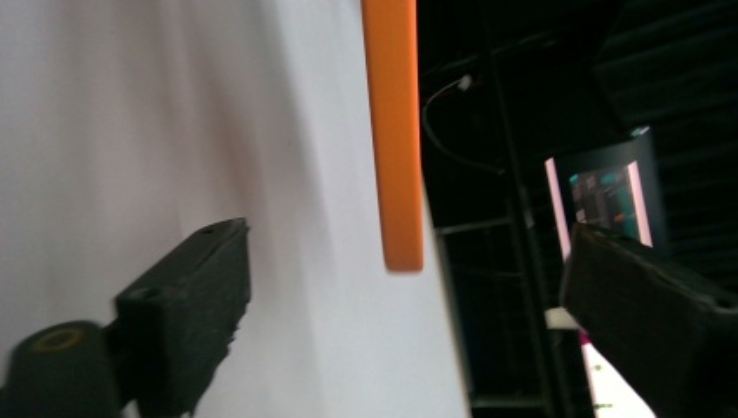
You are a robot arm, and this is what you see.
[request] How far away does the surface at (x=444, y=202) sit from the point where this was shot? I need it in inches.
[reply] 66.2 in
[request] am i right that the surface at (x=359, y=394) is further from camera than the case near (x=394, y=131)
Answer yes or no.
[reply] yes
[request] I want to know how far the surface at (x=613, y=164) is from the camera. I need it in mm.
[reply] 1325 mm
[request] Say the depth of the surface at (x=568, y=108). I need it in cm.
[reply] 139.7 cm
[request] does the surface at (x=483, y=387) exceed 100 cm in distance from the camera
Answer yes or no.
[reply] yes
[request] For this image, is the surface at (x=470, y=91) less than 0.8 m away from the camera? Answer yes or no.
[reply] no
